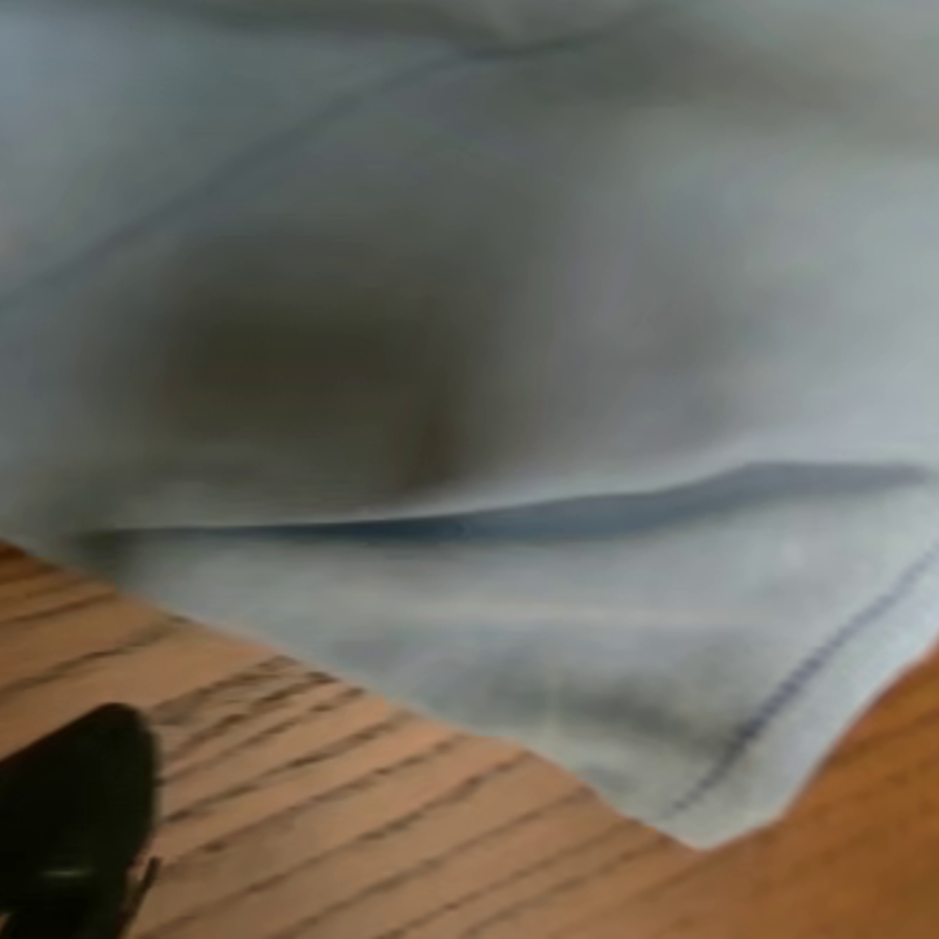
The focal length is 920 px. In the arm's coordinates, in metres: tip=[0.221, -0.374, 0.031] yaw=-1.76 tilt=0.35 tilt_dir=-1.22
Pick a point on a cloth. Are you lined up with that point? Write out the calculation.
Cloth: pixel (538, 305)
Spot straight below the gripper: (480, 603)
Gap right in the image ≈ 0.008 m
Gap up in the image ≈ 0.042 m
Image right, in the arm's axes = (cos(yaw), sin(yaw)) = (cos(-1.76), sin(-1.76)) = (-0.188, -0.982)
Image up, in the arm's axes = (-sin(yaw), cos(yaw)) = (0.982, -0.188)
Move = gap right · image right + gap up · image up = 0.008 · (-0.188, -0.982) + 0.042 · (0.982, -0.188) = (0.040, -0.016) m
New position = tip + move = (0.221, -0.374) + (0.040, -0.016) = (0.261, -0.390) m
Distance to move = √(0.040² + (-0.016)²) = 0.043 m
Lined up (within 0.02 m)? 0.043 ≥ 0.02, so no
